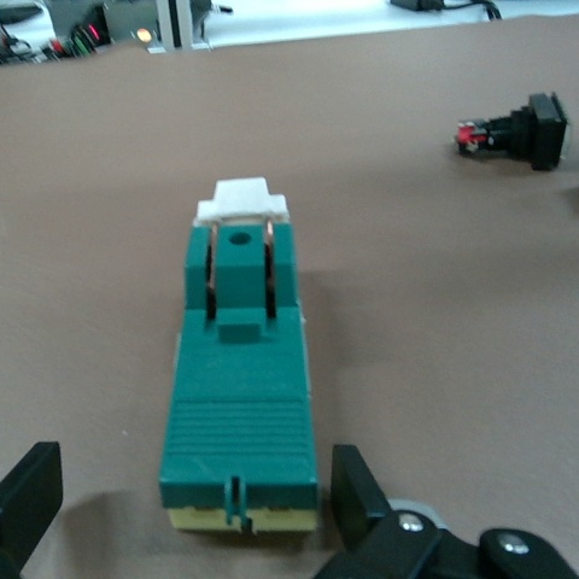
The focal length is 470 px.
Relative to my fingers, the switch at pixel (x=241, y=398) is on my right.
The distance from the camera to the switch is 14.5 cm.
